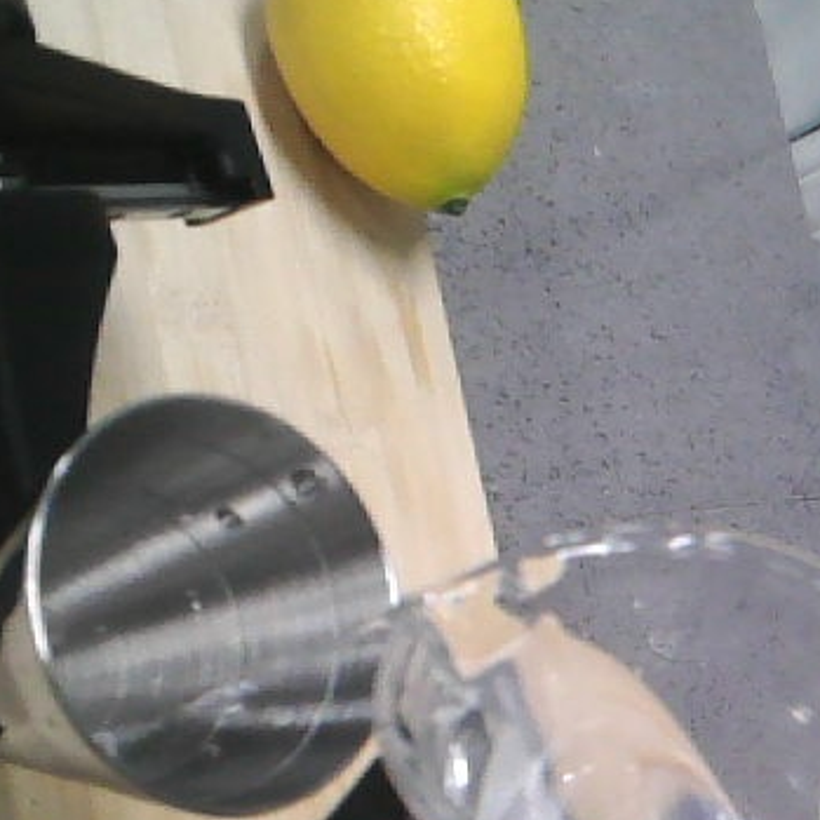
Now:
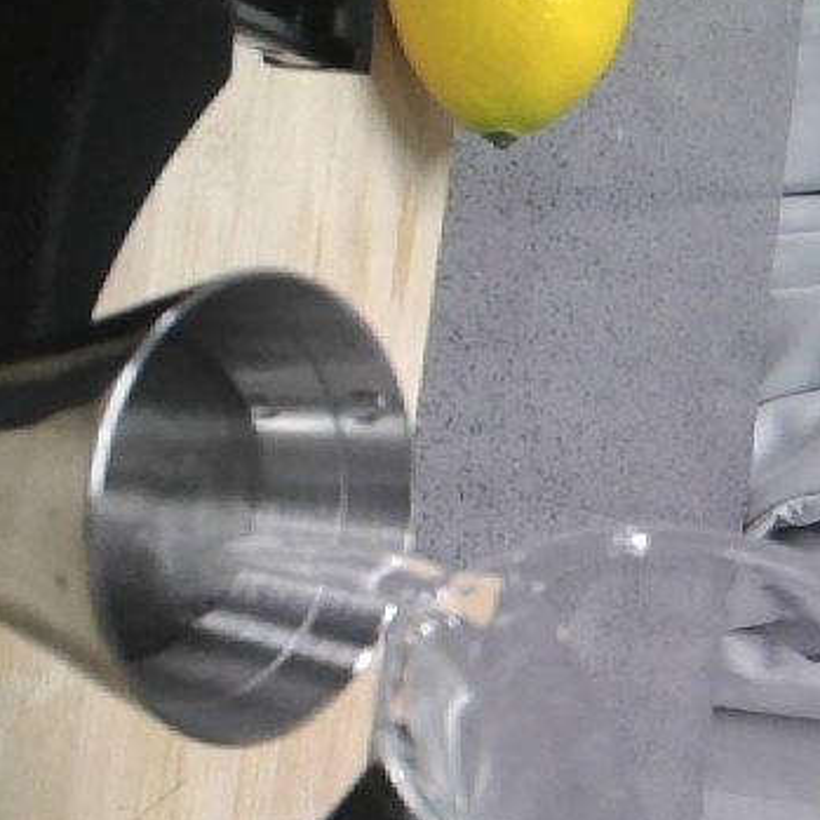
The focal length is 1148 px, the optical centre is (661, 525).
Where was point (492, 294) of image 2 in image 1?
[524, 346]
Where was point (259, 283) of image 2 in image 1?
[125, 417]
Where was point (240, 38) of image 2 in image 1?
[143, 216]
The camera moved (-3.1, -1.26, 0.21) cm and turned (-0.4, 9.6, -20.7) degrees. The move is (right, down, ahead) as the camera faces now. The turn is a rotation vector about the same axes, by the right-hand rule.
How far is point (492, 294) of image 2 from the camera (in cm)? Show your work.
In image 1: (524, 346)
Lens distortion: small
With the camera's turn undone = (524, 346) rotated by (0.4, -9.6, 20.7) degrees = (404, 259)
Shift in x = 404 − 492 = -88 px
Pixels from centre = 404 − 661 = -257 px
Depth = (focal length × move right − pixels from centre × move ahead) ÷ shift = (1148 × (-3.1) − (-257) × 0.21) ÷ (-88) = (-3558.8 − (-53.97)) ÷ (-88) = -3504.83 ÷ (-88) = 39.8 cm
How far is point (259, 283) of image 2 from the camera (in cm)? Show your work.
In image 1: (125, 417)
Lens distortion: small
With the camera's turn undone = (125, 417) rotated by (0.4, -9.6, 20.7) degrees = (-43, 161)
Shift in x = -43 − 259 = -302 px
Pixels from centre = -43 − 661 = -704 px
Depth = (focal length × move right − pixels from centre × move ahead) ÷ shift = (1148 × (-3.1) − (-704) × 0.21) ÷ (-302) = (-3558.8 − (-147.84)) ÷ (-302) = -3410.96 ÷ (-302) = 11.3 cm
